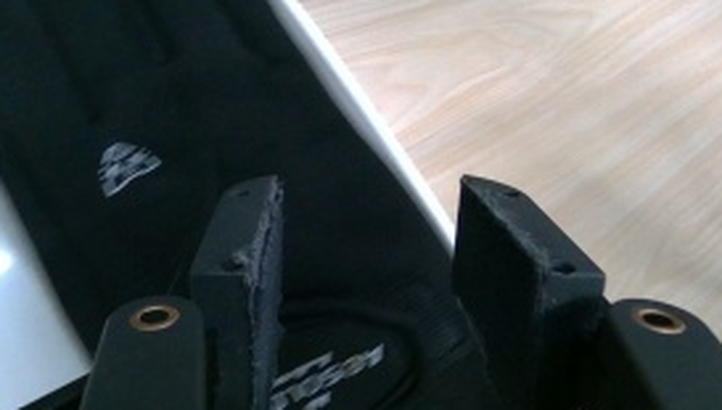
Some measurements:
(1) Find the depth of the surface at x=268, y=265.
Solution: 8.7 centimeters.
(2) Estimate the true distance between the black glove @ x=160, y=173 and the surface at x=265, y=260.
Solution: 8.1 centimeters.
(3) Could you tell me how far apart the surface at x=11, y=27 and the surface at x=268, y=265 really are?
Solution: 12.9 centimeters.
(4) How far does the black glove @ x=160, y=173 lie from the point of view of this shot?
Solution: 15.2 centimeters.
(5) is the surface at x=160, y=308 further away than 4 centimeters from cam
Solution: Yep.
